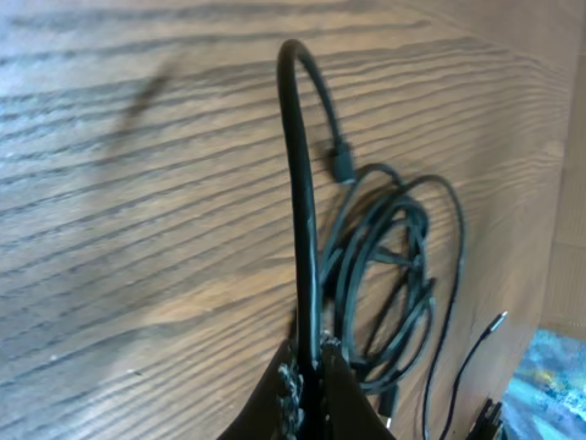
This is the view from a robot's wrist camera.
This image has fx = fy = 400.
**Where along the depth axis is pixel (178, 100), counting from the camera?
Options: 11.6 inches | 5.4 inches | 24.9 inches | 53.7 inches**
5.4 inches

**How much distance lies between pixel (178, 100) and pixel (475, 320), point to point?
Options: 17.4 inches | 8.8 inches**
17.4 inches

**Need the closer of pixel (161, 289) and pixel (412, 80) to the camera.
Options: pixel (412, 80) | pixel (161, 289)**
pixel (161, 289)

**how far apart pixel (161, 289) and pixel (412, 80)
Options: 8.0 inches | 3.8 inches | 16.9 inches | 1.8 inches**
8.0 inches

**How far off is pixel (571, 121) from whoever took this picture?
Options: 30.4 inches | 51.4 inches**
30.4 inches

